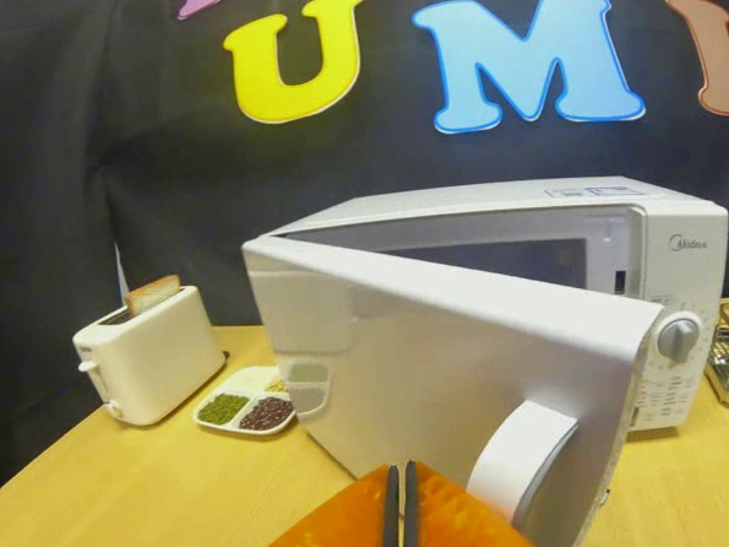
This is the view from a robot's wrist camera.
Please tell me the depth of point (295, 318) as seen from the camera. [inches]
Somewhere near 11.1 inches.
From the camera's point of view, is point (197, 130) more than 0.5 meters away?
yes
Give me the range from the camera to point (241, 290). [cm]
About 81.9 centimeters.
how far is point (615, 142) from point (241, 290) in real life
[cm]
77.1 centimeters
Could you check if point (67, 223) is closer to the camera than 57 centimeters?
no
